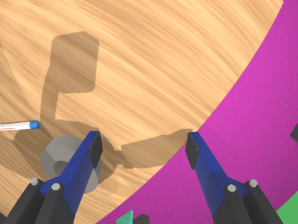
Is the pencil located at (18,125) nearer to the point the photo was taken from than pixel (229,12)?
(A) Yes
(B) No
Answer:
(B) No
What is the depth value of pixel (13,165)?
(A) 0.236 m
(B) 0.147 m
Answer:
(B) 0.147 m
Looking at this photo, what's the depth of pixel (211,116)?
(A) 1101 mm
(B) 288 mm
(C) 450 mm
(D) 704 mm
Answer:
(A) 1101 mm
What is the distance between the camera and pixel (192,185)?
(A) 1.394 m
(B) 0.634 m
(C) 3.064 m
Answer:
(A) 1.394 m
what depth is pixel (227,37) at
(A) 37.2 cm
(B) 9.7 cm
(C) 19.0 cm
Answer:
(B) 9.7 cm
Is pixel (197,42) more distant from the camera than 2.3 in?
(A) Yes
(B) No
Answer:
(A) Yes
